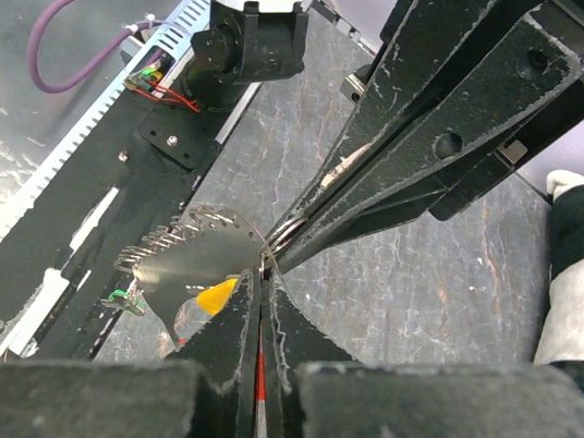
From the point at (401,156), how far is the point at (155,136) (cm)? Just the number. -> 36.1
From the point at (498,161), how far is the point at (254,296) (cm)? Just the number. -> 11.2
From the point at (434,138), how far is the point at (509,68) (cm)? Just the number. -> 2.9
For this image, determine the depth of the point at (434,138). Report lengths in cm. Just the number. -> 15.4
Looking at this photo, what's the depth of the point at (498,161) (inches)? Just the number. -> 7.0
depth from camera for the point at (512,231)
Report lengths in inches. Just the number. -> 28.3
